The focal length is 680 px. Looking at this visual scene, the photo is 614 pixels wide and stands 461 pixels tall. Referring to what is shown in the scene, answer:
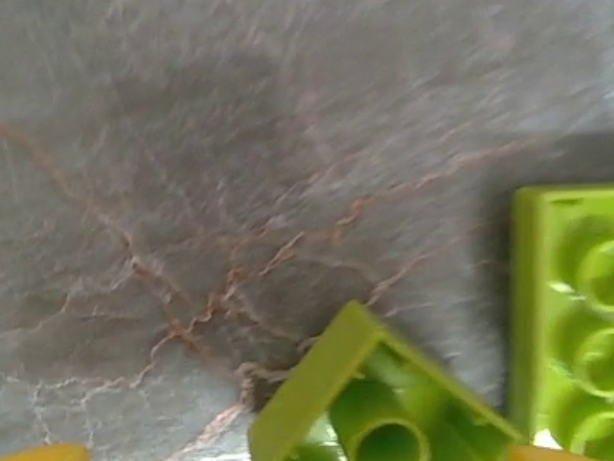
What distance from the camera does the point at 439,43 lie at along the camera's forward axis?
0.122 metres

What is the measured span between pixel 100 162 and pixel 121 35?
0.072 feet

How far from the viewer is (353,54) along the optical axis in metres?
0.119

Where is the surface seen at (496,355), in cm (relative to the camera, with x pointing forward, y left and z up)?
(13.3, -3.7, -2.4)

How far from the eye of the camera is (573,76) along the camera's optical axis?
0.127 metres

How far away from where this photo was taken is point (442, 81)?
123 mm

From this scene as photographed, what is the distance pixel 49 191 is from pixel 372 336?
0.060 metres

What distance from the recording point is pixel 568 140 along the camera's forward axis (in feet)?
0.422

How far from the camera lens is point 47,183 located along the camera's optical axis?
0.376ft

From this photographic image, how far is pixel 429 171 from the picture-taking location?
4.93 inches

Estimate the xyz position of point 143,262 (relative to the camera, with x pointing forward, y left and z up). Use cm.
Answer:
(12.0, 2.9, -0.6)

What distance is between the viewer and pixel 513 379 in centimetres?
13.3

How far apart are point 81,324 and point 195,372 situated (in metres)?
0.022

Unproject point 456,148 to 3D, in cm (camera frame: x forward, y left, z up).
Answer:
(12.5, -2.7, 1.5)

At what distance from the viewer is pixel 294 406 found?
115 mm

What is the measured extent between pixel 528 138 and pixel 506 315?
34 mm

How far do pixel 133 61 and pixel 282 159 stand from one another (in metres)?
0.031
